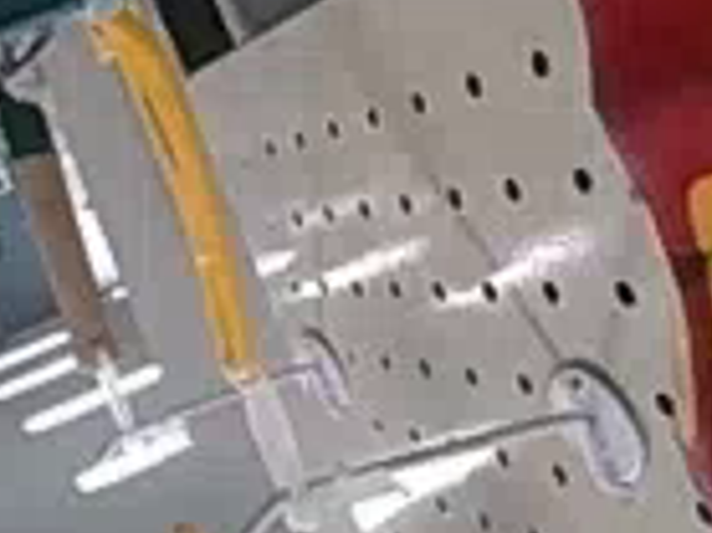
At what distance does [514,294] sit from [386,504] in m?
0.180

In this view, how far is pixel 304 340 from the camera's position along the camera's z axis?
47.6cm

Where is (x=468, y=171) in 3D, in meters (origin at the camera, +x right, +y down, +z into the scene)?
(0.029, -0.026, 0.320)

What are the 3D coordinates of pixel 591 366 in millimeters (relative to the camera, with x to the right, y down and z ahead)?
(58, 26, 306)

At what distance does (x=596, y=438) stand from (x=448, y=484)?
10.9cm

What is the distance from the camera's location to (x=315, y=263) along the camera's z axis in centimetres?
43.5

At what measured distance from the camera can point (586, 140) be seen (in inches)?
10.70

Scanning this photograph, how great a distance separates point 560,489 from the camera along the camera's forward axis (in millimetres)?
347

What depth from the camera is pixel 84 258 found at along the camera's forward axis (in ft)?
1.404

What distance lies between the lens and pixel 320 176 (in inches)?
15.85

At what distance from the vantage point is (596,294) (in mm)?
293

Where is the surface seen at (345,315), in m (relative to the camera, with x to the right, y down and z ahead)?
(-0.006, 0.018, 0.428)

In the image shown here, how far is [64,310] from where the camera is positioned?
42.7cm

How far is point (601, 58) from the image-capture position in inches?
4.21

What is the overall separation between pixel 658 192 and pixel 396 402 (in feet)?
1.051

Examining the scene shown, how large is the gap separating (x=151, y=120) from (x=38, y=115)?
0.174 metres

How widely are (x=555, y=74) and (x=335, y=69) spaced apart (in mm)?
105
